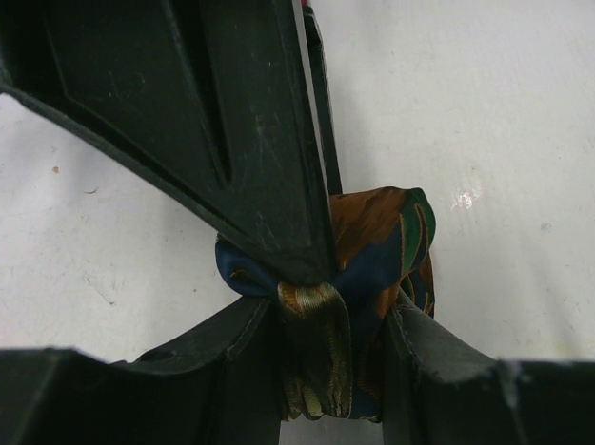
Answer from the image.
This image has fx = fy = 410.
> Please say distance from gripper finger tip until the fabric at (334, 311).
1.8 inches.
